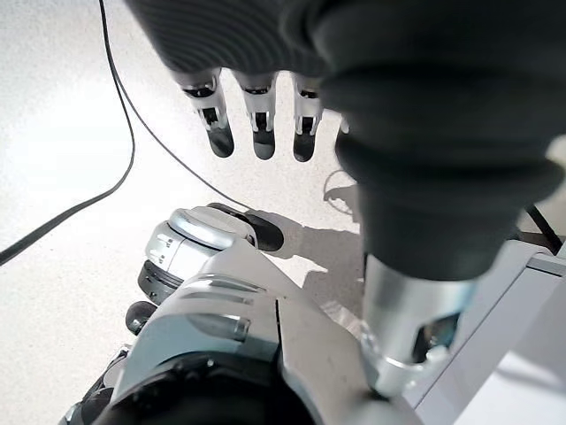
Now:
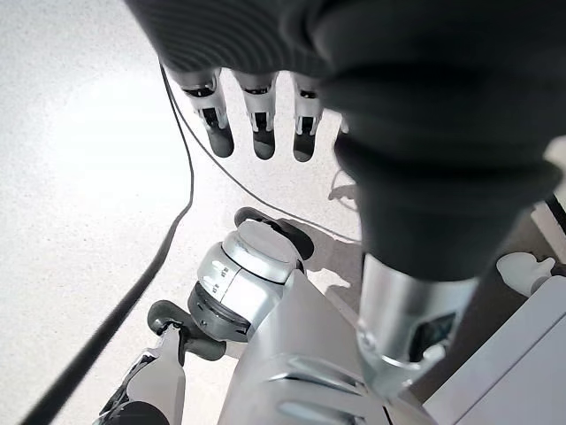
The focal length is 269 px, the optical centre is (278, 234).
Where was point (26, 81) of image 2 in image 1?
out of view
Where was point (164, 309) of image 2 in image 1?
[142, 310]
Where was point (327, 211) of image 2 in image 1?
[294, 200]
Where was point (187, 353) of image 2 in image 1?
hidden
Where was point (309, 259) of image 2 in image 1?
[282, 249]
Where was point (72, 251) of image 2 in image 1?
[41, 263]
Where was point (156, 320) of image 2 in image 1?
[135, 321]
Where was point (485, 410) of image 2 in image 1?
[453, 369]
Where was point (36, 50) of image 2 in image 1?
out of view
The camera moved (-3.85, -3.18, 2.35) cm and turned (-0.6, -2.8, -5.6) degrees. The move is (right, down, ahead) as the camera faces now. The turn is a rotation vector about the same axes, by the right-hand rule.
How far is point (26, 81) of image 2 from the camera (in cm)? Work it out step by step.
Same point in image 1: out of view, so can't triangulate
Depth by eye ≈ 55.9 cm
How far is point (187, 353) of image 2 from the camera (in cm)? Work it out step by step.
Same point in image 1: hidden, so can't triangulate
Depth by eye ≈ 69.4 cm
